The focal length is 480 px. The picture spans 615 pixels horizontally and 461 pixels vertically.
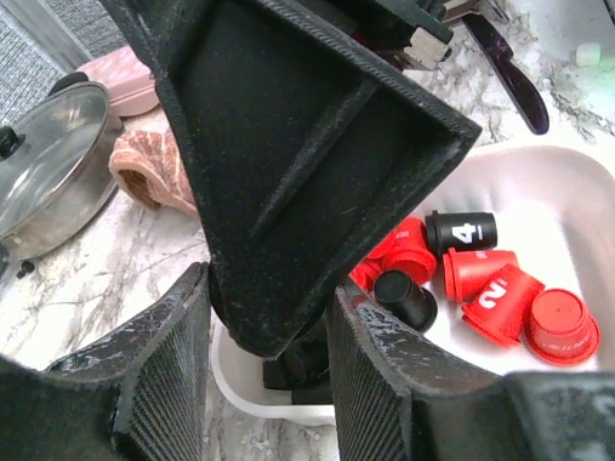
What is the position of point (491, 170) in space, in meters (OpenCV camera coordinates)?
(0.120, -0.039, 0.316)

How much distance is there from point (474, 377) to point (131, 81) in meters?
0.657

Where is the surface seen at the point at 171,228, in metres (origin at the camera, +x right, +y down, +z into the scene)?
(-0.146, -0.002, 0.502)

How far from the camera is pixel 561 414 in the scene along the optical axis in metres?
0.034

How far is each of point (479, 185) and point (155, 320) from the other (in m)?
0.277

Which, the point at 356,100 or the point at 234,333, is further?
the point at 234,333

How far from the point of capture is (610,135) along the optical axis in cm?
35.0

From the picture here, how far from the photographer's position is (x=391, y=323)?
99mm

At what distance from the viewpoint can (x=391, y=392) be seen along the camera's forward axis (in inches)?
2.47

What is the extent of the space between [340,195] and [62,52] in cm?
85.4

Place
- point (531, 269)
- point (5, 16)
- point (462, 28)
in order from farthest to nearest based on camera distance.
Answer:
point (5, 16)
point (462, 28)
point (531, 269)

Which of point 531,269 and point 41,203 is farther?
point 41,203

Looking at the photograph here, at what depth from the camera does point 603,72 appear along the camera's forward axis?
1.259ft

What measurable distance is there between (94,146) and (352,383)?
0.509 metres

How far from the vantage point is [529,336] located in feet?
0.915

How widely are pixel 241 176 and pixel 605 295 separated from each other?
0.866 feet

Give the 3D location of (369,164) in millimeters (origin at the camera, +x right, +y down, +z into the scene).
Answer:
(14, -15, 109)

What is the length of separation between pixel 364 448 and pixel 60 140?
2.360 feet

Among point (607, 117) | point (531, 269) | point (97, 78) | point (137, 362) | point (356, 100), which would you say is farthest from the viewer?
point (97, 78)

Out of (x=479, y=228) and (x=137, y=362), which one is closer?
(x=137, y=362)

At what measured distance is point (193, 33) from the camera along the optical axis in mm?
94

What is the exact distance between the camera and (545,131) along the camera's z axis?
1.227 feet

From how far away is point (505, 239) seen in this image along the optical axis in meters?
0.337
